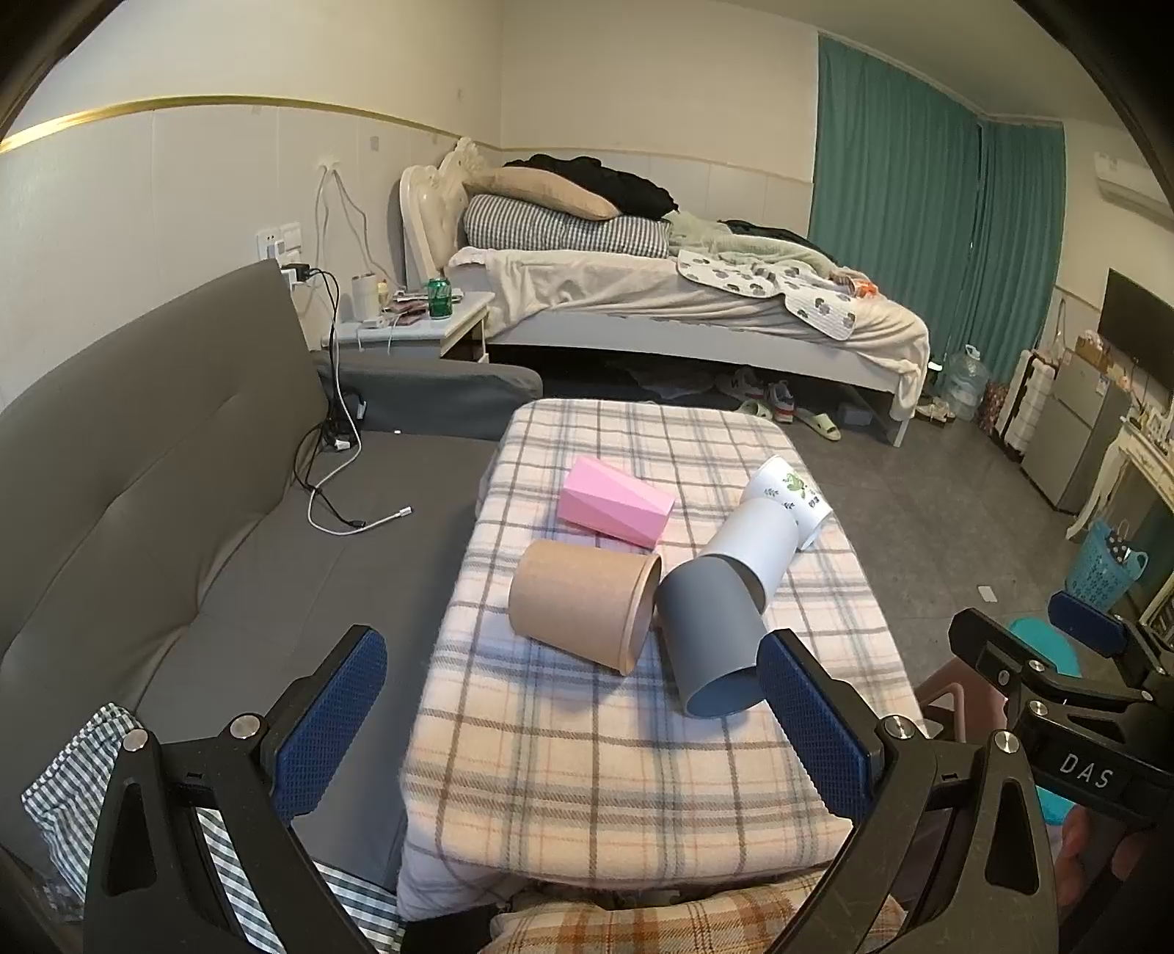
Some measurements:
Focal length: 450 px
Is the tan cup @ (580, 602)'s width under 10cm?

yes

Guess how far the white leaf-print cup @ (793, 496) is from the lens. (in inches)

I'd estimate 15.7in.

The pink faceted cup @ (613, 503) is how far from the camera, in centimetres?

39.8cm or so.

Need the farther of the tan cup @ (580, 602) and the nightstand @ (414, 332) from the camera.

That's the nightstand.

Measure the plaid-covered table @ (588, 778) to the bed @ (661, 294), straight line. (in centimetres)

Straight line: 155.9cm.

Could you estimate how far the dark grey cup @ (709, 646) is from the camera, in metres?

About 0.262m from the camera.

